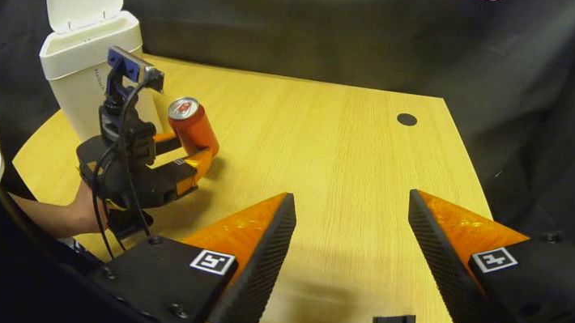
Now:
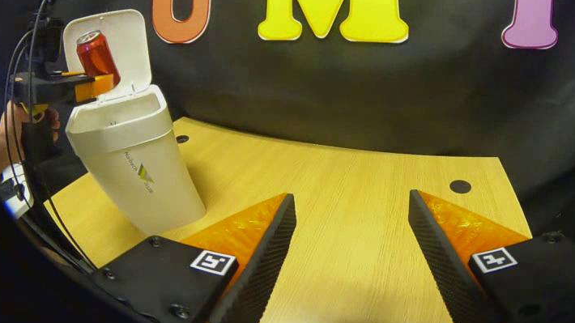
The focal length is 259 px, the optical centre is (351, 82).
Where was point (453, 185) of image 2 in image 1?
[400, 118]
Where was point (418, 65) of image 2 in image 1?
out of view
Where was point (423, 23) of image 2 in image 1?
out of view
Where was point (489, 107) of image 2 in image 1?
[435, 46]
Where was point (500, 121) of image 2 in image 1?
[445, 61]
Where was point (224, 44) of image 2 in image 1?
out of view
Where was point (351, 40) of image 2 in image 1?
out of view
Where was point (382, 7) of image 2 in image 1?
out of view
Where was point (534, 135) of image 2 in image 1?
[478, 79]
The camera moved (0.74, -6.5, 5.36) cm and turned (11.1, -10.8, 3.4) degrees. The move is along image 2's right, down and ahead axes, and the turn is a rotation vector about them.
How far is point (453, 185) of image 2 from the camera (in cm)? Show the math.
Same point in image 1: (400, 118)
Lens distortion: too large to triangulate
Depth ≈ 53.3 cm
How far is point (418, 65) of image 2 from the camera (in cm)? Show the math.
Same point in image 1: out of view, so can't triangulate
Depth ≈ 52.6 cm
